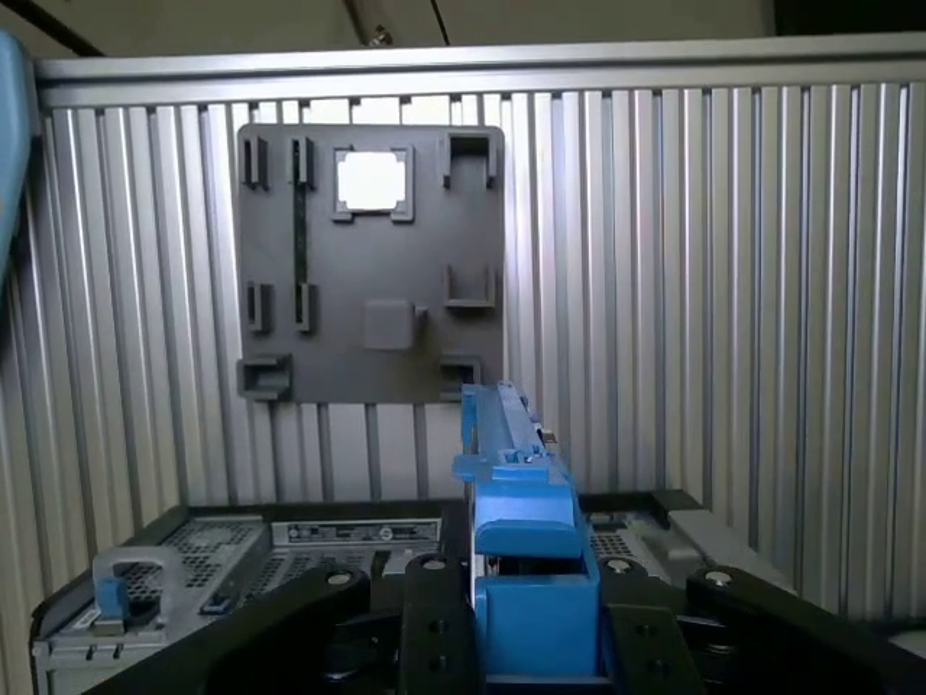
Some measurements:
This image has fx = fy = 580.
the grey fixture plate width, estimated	20.6 centimetres
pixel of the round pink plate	Not found
